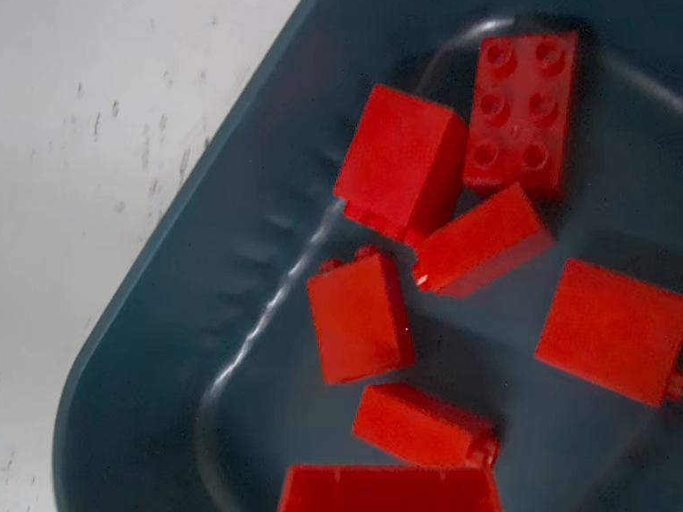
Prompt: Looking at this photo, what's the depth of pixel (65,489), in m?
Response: 0.206 m

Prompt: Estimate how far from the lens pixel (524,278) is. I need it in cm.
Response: 20.5 cm

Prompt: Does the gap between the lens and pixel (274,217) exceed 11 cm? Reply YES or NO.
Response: YES

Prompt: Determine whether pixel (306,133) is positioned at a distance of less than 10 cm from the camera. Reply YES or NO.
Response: NO

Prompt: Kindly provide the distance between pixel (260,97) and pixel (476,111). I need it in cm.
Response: 7.1 cm

